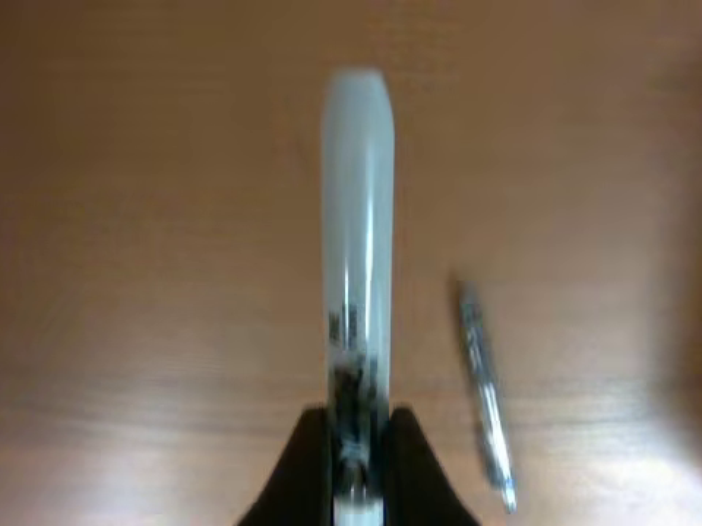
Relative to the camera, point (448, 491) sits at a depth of 6.1cm.
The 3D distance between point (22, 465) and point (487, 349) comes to 27.9cm.
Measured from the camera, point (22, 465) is 28.4cm away.
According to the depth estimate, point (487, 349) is 25.7cm from the camera.
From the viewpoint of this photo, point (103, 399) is 27.2cm away.
